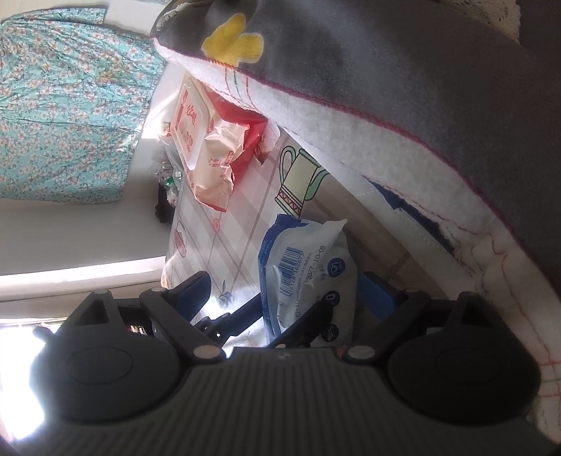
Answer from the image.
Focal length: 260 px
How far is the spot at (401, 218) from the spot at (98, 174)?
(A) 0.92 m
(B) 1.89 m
(B)
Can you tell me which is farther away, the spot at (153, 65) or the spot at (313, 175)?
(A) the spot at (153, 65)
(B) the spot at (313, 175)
(A)
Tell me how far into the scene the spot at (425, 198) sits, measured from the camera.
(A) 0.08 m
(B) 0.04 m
(A)
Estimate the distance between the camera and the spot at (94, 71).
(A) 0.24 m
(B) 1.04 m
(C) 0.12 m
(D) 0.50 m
(B)
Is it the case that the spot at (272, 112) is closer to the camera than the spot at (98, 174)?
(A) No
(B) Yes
(B)
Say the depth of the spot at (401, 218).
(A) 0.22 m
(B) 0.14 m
(B)
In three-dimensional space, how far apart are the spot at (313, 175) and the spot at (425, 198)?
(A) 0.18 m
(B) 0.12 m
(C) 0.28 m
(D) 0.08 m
(B)
